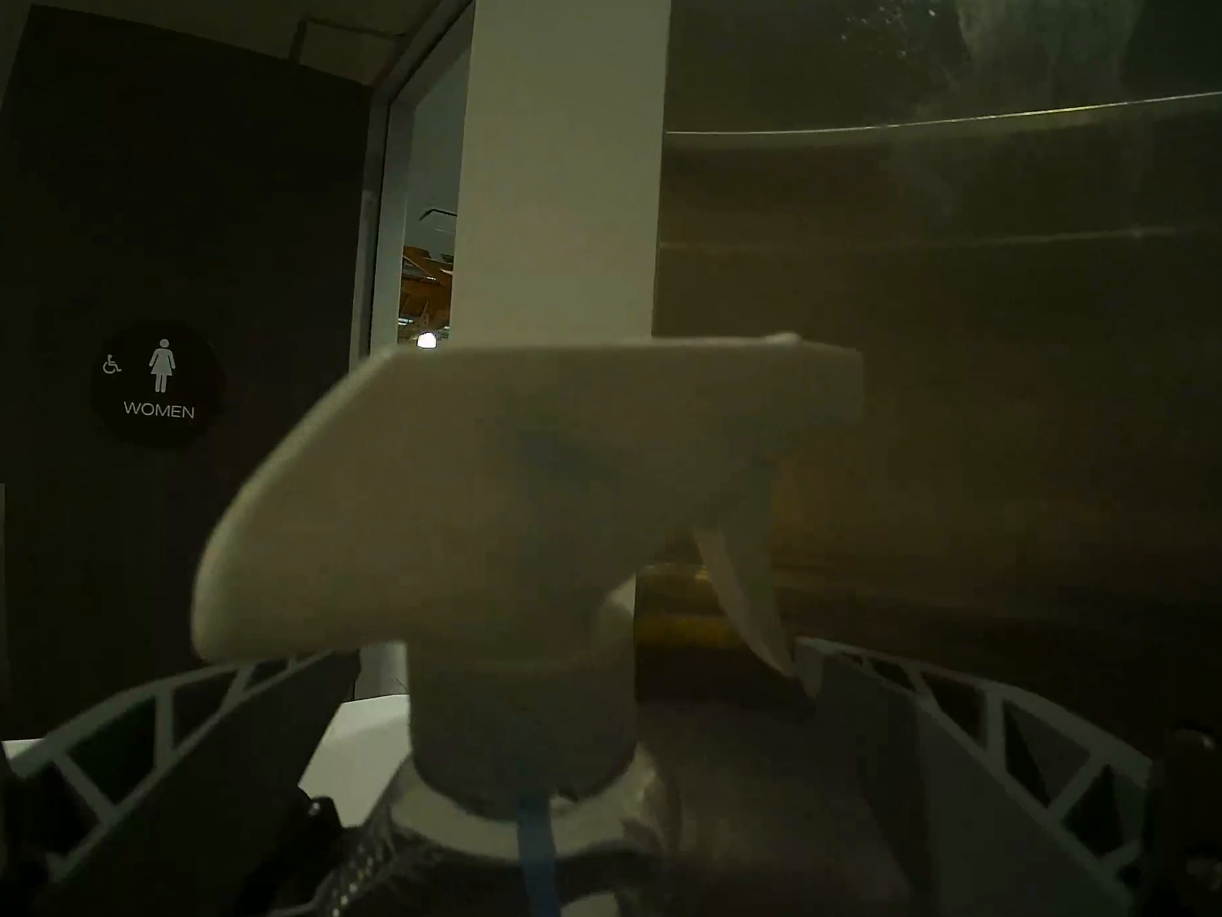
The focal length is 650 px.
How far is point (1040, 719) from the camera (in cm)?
6.7
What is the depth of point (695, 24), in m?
0.184
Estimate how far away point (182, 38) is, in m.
1.399
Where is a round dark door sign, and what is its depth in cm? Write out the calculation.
Position in the image: (156, 380)
Opposite edges: (91, 384), (224, 384)
Span in pixels = 224 - 91 = 133 px
True span: about 29.9 cm
Distance = focal length * true span / span in pixels = 650 * 29.9 / 133 = 146.1 cm
